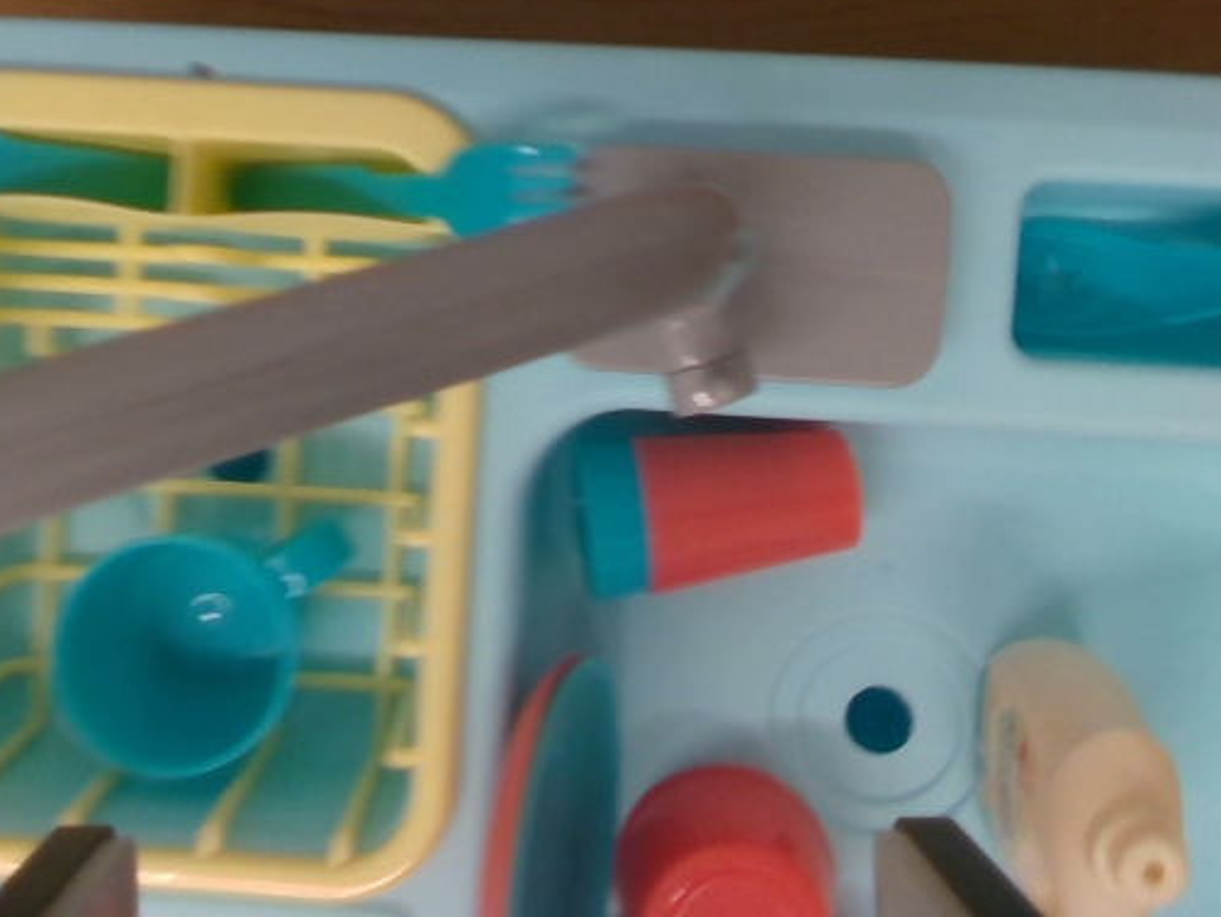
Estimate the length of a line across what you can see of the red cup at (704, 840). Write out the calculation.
Physical size ≈ 5.3 cm
Edges: (619, 840), (825, 840)
Size in the image = 825 − 619 = 206 px
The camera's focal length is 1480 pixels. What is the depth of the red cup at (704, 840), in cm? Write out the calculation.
Distance = focal length × physical size ÷ size in the image = 1480 × 5.3 ÷ 206 = 38.1 cm
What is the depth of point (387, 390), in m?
0.18
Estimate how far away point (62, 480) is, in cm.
15.9
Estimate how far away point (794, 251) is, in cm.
31.6
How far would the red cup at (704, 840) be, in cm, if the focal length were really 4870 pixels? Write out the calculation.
Distance = focal length × physical size ÷ size in the image = 4870 × 5.3 ÷ 206 = 125.3 cm
